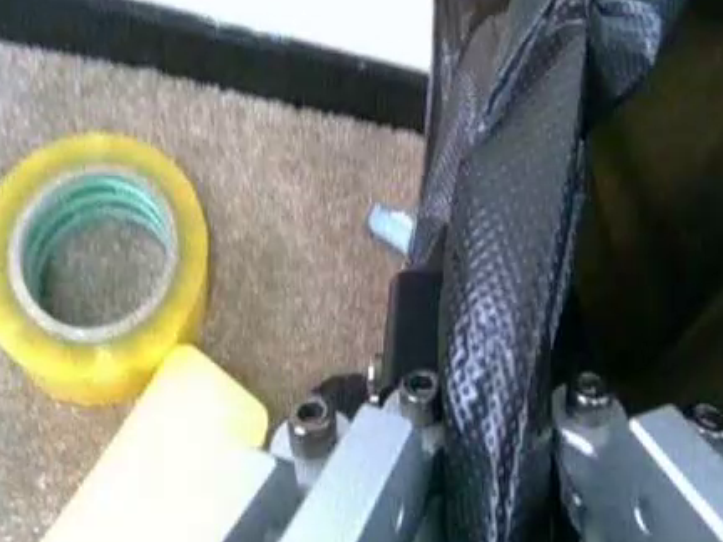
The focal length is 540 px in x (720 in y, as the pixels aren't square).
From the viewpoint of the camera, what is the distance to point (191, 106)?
1.405ft

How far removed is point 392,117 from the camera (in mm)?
453

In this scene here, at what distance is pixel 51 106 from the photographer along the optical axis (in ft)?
1.328

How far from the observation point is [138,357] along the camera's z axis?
0.326 meters

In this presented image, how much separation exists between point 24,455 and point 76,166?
0.130 m

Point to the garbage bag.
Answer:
(514, 288)

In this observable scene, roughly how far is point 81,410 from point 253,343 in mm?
104

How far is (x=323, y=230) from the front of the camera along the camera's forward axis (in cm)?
42.2

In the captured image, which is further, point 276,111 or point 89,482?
point 276,111

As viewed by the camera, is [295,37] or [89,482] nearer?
[89,482]

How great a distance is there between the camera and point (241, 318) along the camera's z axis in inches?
15.22

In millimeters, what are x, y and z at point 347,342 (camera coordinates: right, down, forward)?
(-8, 39, 397)

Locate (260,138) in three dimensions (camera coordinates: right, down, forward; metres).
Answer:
(-0.077, -0.078, 0.434)

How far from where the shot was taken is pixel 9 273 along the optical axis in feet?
1.058

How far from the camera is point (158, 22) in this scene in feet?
1.303

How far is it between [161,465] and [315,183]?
0.191 m

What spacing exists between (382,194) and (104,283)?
0.203 meters
